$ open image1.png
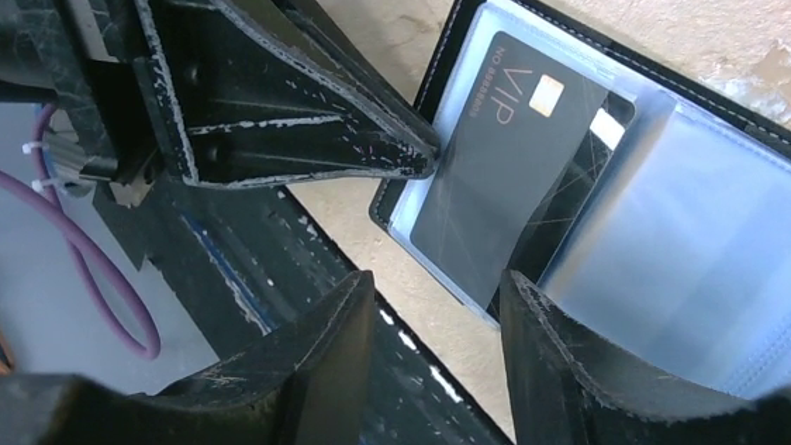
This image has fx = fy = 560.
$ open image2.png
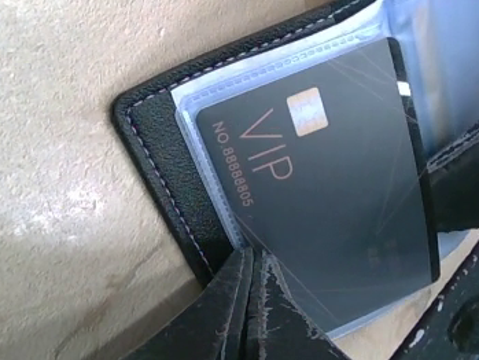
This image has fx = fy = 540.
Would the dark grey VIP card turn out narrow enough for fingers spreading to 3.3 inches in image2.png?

yep

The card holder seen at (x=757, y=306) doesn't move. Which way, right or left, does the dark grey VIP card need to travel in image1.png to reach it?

right

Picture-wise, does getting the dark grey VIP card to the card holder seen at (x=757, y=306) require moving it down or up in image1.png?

down

